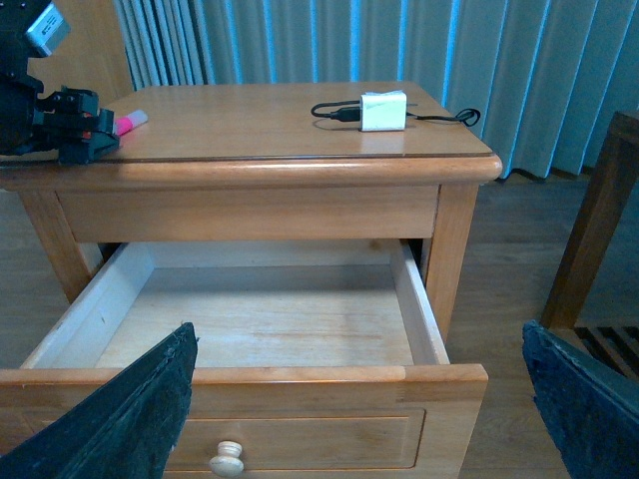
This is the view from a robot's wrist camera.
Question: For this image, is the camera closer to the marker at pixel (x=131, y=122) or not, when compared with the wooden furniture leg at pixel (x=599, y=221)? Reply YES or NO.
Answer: YES

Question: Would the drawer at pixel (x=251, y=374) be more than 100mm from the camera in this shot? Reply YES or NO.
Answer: YES

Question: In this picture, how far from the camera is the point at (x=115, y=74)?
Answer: 132.1cm

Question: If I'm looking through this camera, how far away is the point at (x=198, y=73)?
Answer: 129.5cm

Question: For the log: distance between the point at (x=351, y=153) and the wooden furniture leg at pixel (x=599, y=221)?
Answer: 55.1cm

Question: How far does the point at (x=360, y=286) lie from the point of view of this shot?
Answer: 51.7cm

